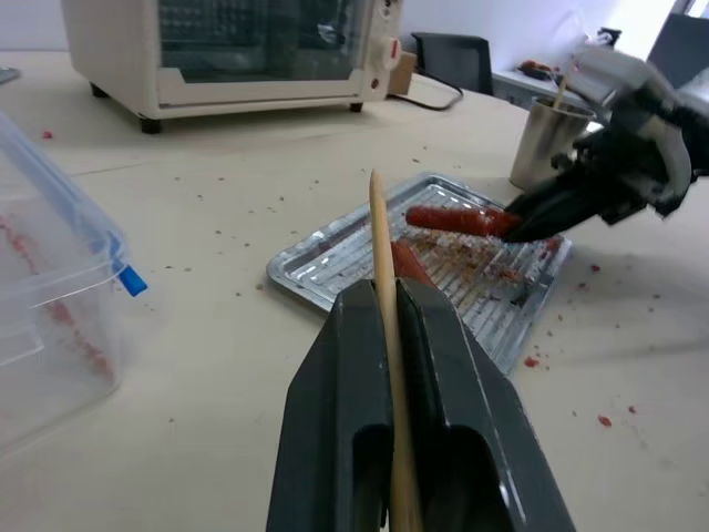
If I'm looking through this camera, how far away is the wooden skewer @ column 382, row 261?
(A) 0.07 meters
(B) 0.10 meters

B

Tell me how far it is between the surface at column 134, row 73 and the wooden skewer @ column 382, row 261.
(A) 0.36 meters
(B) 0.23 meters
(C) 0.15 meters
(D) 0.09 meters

A

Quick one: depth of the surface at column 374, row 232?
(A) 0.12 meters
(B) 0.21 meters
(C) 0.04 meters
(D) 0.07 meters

A

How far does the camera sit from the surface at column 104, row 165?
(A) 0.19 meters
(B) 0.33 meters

B

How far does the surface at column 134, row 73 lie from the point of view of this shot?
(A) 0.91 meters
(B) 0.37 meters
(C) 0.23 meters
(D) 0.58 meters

B

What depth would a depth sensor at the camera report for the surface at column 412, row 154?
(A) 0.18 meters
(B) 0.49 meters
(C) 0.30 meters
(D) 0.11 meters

B

